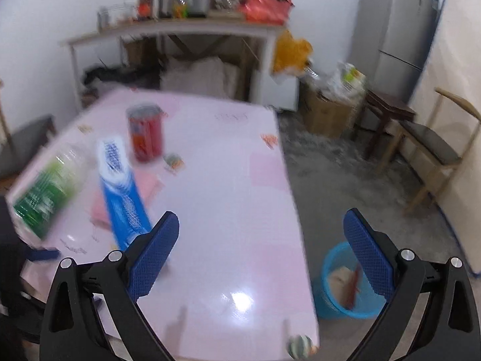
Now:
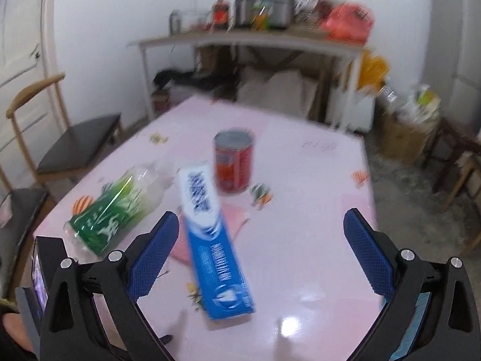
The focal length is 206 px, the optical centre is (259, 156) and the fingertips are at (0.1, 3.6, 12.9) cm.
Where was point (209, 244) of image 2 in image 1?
[121, 198]
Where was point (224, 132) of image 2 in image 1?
[136, 107]
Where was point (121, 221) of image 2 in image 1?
[57, 199]
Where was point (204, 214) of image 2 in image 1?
[118, 173]
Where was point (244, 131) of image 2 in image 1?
[155, 105]
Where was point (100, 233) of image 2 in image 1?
[39, 211]
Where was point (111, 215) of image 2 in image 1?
[46, 195]
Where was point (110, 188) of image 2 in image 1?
[43, 171]
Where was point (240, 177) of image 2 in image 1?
[152, 146]
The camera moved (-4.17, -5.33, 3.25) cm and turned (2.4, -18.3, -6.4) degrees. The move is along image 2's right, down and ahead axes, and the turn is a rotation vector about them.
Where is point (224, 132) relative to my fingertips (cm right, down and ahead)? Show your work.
Match in image 1: (136, 107)
Lens distortion: too large to triangulate
Depth by eye ≈ 35.0 cm
Right of the camera = (x - centre x) · depth / focal length = (224 - 259) · 35.0 / 206 = -5.9 cm
Down from the camera = (y - centre y) · depth / focal length = (132 - 156) · 35.0 / 206 = -4.1 cm
From the fingertips = (right, down, depth) - fingertips = (-5.9, -4.1, 35.0) - (0.1, 3.6, 12.9) = (-6.0, -7.7, 22.1) cm
Between the fingers? no
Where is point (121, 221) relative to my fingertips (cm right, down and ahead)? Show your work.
Match in image 1: (57, 199)
Lens distortion: too large to triangulate
Depth by eye ≈ 24.2 cm
Right of the camera ≈ -20.2 cm
Down from the camera ≈ 9.5 cm
From the fingertips = (right, down, depth) - fingertips = (-20.2, 9.5, 24.2) - (0.1, 3.6, 12.9) = (-20.3, 5.9, 11.3) cm
Between the fingers? no
